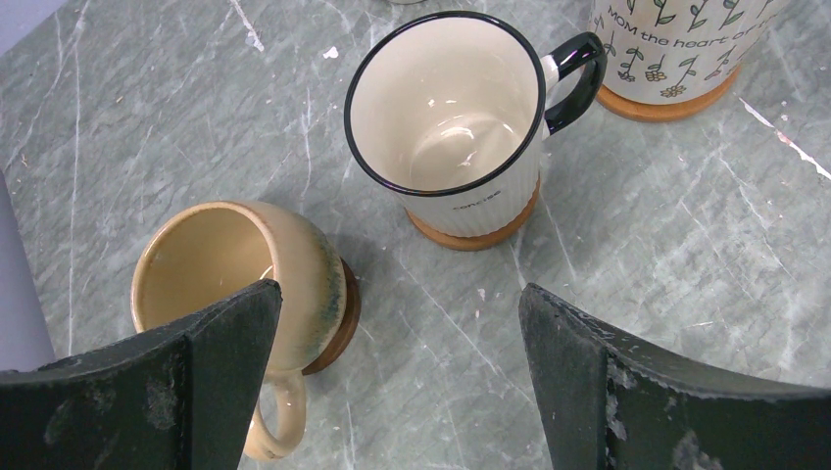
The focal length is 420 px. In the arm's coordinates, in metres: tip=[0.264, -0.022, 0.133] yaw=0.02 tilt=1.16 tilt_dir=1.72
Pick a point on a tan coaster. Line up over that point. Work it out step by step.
Tan coaster: at (465, 244)
Going straight down, the gripper lands at: (458, 314)
Gap right in the picture ~ 0.007 m
Gap up in the picture ~ 0.043 m
Picture right, in the arm's axes = (cos(yaw), sin(yaw)) = (cos(0.02), sin(0.02)) = (1.000, 0.020)
Picture up, in the arm's axes = (-sin(yaw), cos(yaw)) = (-0.020, 1.000)
Move = gap right * picture right + gap up * picture up = 0.007 * (1.000, 0.020) + 0.043 * (-0.020, 1.000) = (0.006, 0.043) m
Goal = tip + move = (0.264, -0.022) + (0.006, 0.043) = (0.270, 0.021) m
Distance to move = sqrt(0.006**2 + 0.043**2) = 0.043 m
Already lined up (within 0.02 m)? 0.043 >= 0.02, so no
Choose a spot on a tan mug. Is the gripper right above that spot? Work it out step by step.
Tan mug: at (229, 244)
Going straight down, the gripper lands at: (458, 314)
Gap right in the picture ~ -0.126 m
Gap up in the picture ~ 0.038 m
Picture right, in the arm's axes = (cos(yaw), sin(yaw)) = (cos(0.02), sin(0.02)) = (1.000, 0.020)
Picture up, in the arm's axes = (-sin(yaw), cos(yaw)) = (-0.020, 1.000)
Move = gap right * picture right + gap up * picture up = -0.126 * (1.000, 0.020) + 0.038 * (-0.020, 1.000) = (-0.127, 0.035) m
Goal = tip + move = (0.264, -0.022) + (-0.127, 0.035) = (0.137, 0.013) m
Distance to move = sqrt((-0.127)**2 + 0.035**2) = 0.132 m
Lined up (within 0.02 m)? 0.132 >= 0.02, so no
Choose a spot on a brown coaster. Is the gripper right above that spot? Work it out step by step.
Brown coaster: at (648, 113)
Going straight down, the gripper lands at: (458, 314)
Gap right in the picture ~ 0.119 m
Gap up in the picture ~ 0.119 m
Picture right, in the arm's axes = (cos(yaw), sin(yaw)) = (cos(0.02), sin(0.02)) = (1.000, 0.020)
Picture up, in the arm's axes = (-sin(yaw), cos(yaw)) = (-0.020, 1.000)
Move = gap right * picture right + gap up * picture up = 0.119 * (1.000, 0.020) + 0.119 * (-0.020, 1.000) = (0.117, 0.121) m
Goal = tip + move = (0.264, -0.022) + (0.117, 0.121) = (0.381, 0.099) m
Distance to move = sqrt(0.117**2 + 0.121**2) = 0.168 m
Lined up (within 0.02 m)? 0.168 >= 0.02, so no
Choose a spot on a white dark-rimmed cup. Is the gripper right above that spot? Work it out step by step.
White dark-rimmed cup: at (445, 113)
Going straight down, the gripper lands at: (458, 314)
Gap right in the picture ~ 0.004 m
Gap up in the picture ~ 0.108 m
Picture right, in the arm's axes = (cos(yaw), sin(yaw)) = (cos(0.02), sin(0.02)) = (1.000, 0.020)
Picture up, in the arm's axes = (-sin(yaw), cos(yaw)) = (-0.020, 1.000)
Move = gap right * picture right + gap up * picture up = 0.004 * (1.000, 0.020) + 0.108 * (-0.020, 1.000) = (0.002, 0.108) m
Goal = tip + move = (0.264, -0.022) + (0.002, 0.108) = (0.266, 0.086) m
Distance to move = sqrt(0.002**2 + 0.108**2) = 0.108 m
Lined up (within 0.02 m)? 0.108 >= 0.02, so no
